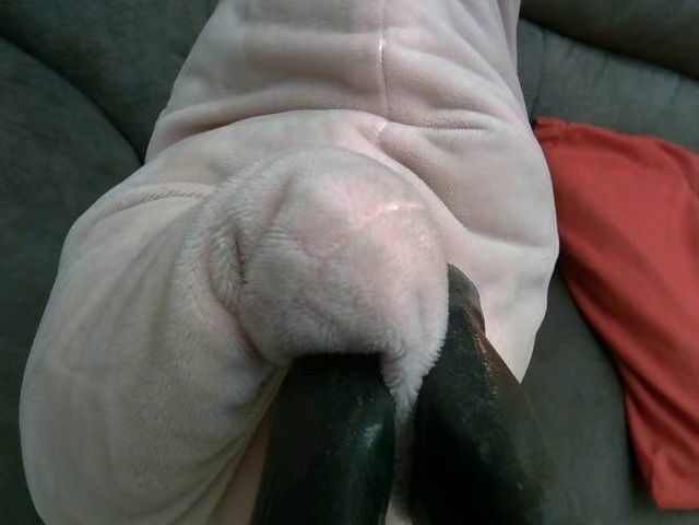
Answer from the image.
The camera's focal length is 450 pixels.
| pixel [24, 120] camera depth | 44.4cm |
| pixel [111, 200] depth | 13.5cm |
| nearest to cam (pixel [516, 107]|pixel [501, 32]) | Pixel [516, 107] |
| camera proximity pixel [89, 334] vs pixel [60, 193] | Pixel [89, 334] |
| spatial distance pixel [24, 120] to pixel [516, 107] | 49.5cm |
| pixel [493, 248] camera distance | 12.5cm |
| line length pixel [493, 248] to pixel [501, 32] | 9.8cm |
